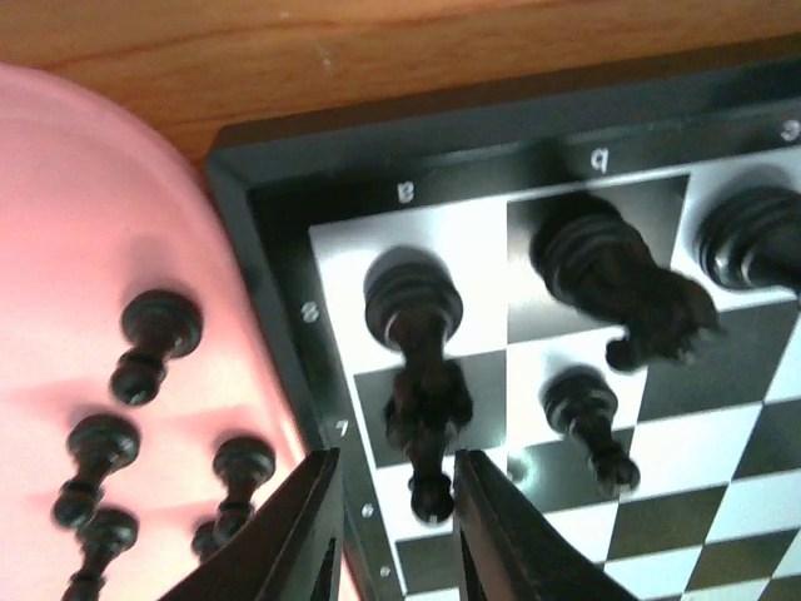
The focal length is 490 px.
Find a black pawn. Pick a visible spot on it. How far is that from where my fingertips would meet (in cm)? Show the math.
Where the fingertips would meet: at (399, 479), depth ≈ 9.5 cm
Black pawn: at (163, 322), depth ≈ 9.5 cm
Ahead = object depth − fingertip depth = 9.5 − 9.5 = 0.0 cm
Right of the fingertips ≈ -4.6 cm
Down from the fingertips ≈ -3.1 cm
Straight-line distance = √(ahead² + right² + down²) = √(0.0² + (-4.6)² + (-3.1)²) = 5.5 cm
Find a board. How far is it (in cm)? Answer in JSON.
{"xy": [707, 526], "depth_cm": 14.6}
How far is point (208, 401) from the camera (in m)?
0.116
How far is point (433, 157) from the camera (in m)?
0.075
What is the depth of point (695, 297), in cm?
6.3
